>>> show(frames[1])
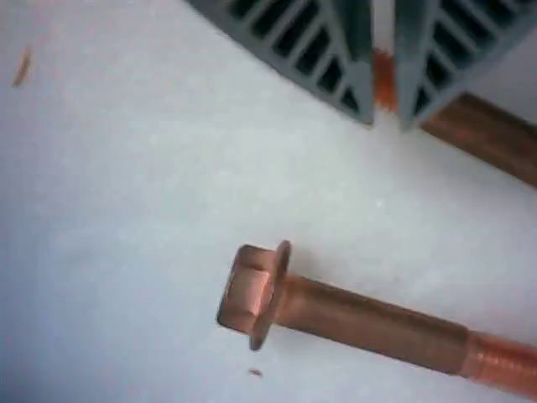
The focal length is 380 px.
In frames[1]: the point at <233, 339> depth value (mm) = 157
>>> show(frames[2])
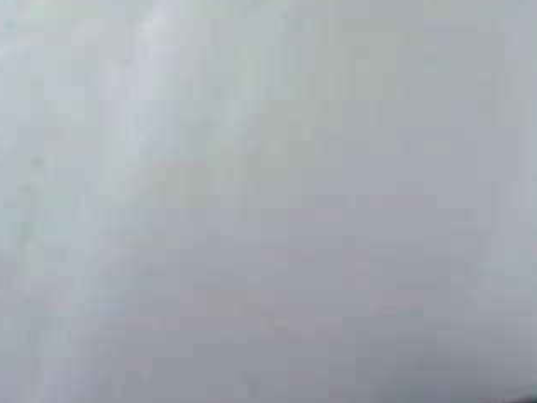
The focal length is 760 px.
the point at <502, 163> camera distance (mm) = 275
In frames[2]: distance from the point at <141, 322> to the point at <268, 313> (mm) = 45
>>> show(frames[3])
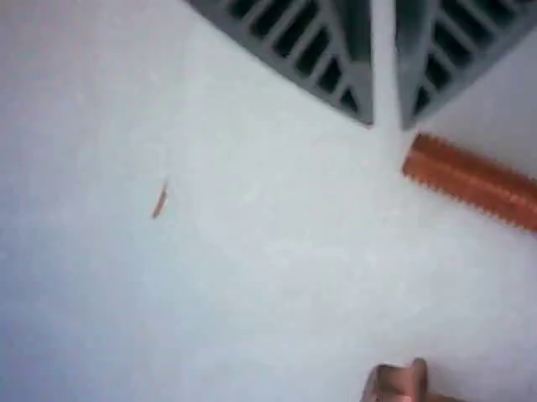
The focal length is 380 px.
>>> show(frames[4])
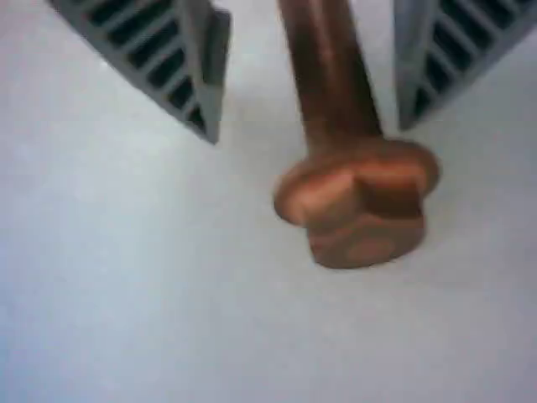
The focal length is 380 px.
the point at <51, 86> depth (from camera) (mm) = 113
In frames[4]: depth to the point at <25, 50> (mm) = 110
